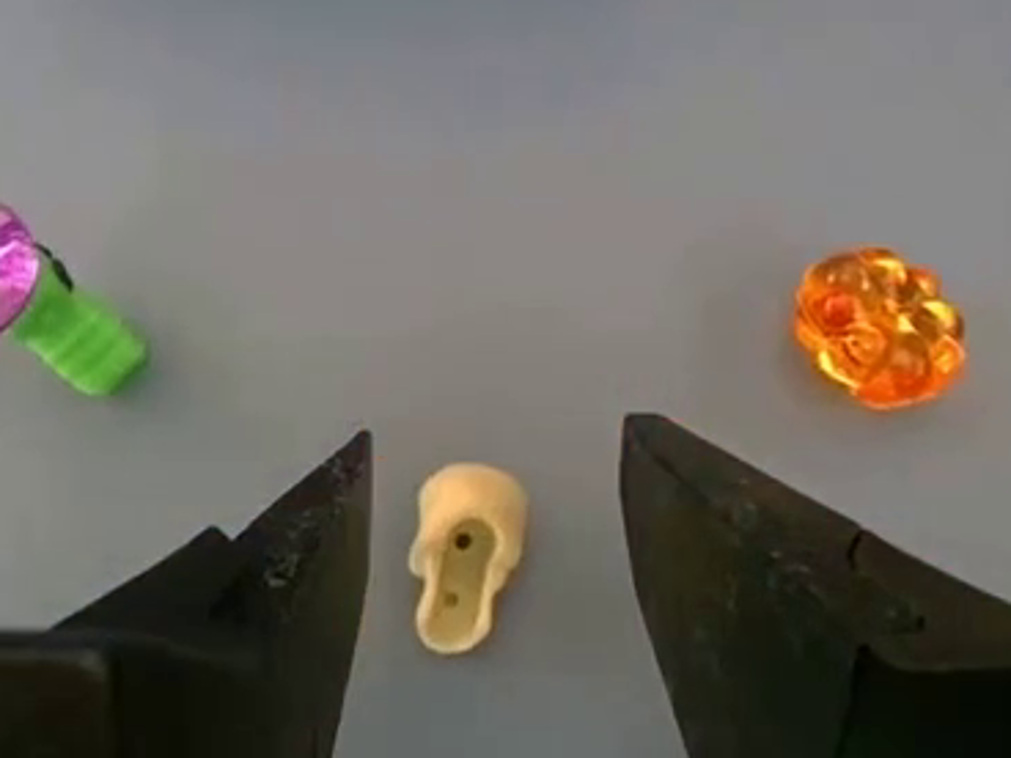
**Question:** I'm trying to tell which is farther from the camera, the grey counter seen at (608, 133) or the orange pumpkin. Use a full sentence.
**Answer:** Checking the grey counter against the orange pumpkin, the farther from the camera turns out to be the grey counter.

**Question:** open gripper how much for the orange pumpkin? Tell me briefly.
**Answer:** Width-wise, the orange pumpkin comes in at 2.0 centimetres.

**Question:** How far away does the small cream skull sit from the point where this was shot? Use a full sentence.
**Answer:** From the lens, the small cream skull is about 12.4 centimetres away.

